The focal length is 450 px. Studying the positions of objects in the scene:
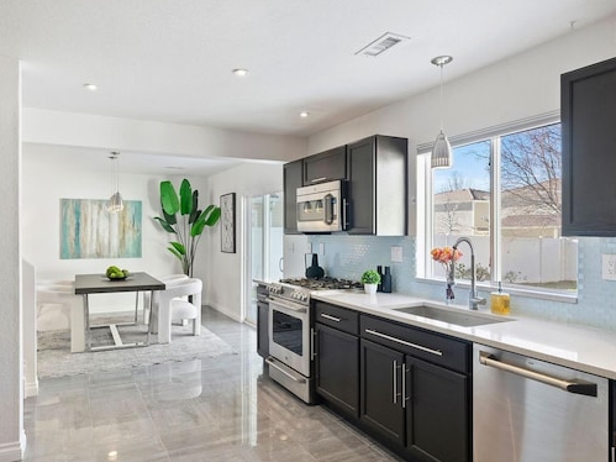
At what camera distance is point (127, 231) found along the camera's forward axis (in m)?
7.58

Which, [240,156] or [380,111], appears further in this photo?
[240,156]

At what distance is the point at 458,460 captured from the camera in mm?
2294

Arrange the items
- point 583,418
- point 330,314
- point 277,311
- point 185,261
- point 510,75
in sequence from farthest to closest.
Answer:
point 185,261 > point 277,311 > point 330,314 > point 510,75 > point 583,418

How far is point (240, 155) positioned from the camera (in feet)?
15.6

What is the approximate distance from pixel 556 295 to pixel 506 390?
0.81m

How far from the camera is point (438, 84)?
11.0 feet

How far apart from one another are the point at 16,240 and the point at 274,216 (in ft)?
12.4

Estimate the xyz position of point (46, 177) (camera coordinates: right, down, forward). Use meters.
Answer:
(-4.14, -0.85, 6.96)

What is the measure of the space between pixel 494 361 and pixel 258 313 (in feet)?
9.21

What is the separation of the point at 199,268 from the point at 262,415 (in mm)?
5292

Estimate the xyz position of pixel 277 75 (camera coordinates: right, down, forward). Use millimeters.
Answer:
(-218, -1078, 3152)

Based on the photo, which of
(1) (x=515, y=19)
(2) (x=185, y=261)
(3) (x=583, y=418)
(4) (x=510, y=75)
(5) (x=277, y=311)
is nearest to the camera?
(3) (x=583, y=418)

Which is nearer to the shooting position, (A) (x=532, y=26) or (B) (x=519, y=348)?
(B) (x=519, y=348)

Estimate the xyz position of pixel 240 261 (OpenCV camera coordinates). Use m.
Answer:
(-1.04, 0.47, 6.83)

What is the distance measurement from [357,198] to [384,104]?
33.4 inches

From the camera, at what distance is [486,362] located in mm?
2127

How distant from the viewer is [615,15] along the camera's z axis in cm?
234

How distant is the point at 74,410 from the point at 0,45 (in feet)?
8.64

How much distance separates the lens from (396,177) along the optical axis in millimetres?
3618

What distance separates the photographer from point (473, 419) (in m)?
2.23

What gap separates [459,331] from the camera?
2288mm
